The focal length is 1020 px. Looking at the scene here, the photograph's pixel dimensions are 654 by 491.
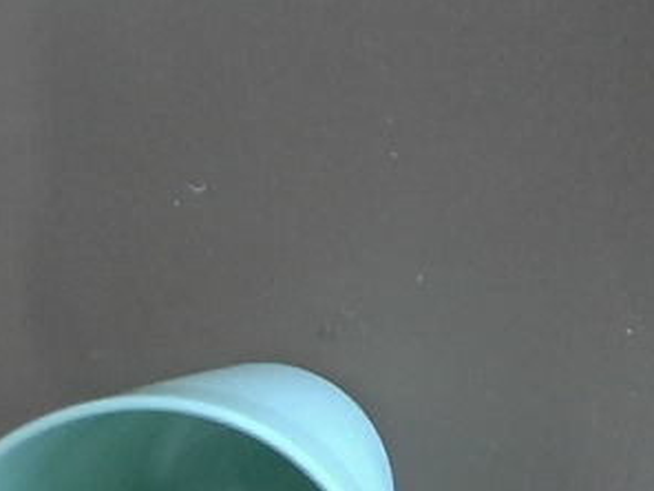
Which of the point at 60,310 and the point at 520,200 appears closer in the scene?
the point at 520,200

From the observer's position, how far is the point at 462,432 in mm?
230

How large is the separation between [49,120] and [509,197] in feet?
0.353

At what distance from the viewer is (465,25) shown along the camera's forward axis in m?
0.223

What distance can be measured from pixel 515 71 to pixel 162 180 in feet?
0.277

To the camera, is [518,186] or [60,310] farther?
[60,310]

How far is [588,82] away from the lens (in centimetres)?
22.0

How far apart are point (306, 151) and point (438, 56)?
0.121ft

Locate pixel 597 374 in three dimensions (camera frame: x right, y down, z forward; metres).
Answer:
(0.059, 0.028, 0.224)

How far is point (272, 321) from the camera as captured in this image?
0.774 feet

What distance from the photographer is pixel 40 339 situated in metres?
0.246

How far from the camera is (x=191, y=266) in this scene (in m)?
0.238

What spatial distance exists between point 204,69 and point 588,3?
8.8 cm

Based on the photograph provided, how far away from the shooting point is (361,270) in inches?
9.12

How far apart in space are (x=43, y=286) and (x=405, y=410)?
0.289ft

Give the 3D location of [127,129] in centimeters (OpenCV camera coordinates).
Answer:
(-4.6, -2.7, 23.9)

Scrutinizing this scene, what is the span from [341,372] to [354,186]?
4.2 cm

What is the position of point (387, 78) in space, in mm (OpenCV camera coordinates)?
(14, -37, 227)

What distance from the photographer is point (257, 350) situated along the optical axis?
0.237 m

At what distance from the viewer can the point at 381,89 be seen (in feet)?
0.748
